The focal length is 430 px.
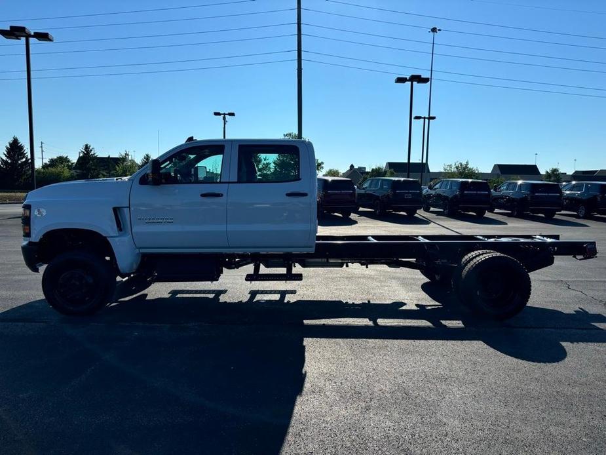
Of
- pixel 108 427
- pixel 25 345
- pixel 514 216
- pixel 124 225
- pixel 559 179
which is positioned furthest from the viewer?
pixel 559 179

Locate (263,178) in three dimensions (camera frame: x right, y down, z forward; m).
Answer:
(-0.54, -0.67, 5.89)

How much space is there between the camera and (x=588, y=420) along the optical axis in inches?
133

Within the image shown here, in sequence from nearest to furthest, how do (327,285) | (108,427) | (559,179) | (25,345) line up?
(108,427) → (25,345) → (327,285) → (559,179)

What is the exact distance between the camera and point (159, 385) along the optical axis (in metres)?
3.90

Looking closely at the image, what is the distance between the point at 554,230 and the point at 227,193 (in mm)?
15295

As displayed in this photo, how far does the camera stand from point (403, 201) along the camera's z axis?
2047 centimetres

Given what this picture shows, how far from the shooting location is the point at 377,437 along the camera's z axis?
3115 millimetres

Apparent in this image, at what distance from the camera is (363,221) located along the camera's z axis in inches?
739

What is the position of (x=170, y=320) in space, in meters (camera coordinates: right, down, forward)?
(-1.74, 1.23, 5.67)

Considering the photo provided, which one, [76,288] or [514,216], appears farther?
[514,216]

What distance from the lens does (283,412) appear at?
345 centimetres

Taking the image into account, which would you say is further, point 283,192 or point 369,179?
point 369,179

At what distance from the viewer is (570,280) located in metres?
8.26

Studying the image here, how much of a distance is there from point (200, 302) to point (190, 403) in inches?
119

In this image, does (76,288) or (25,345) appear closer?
(25,345)

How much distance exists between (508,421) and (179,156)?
191 inches

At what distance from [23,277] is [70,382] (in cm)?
522

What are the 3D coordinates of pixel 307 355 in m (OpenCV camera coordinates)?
(0.05, 1.36, 4.59)

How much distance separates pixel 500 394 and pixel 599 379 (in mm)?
1136

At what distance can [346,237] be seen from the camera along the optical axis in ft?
24.1

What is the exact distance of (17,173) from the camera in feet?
201

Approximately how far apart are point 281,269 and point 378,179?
49.8 feet
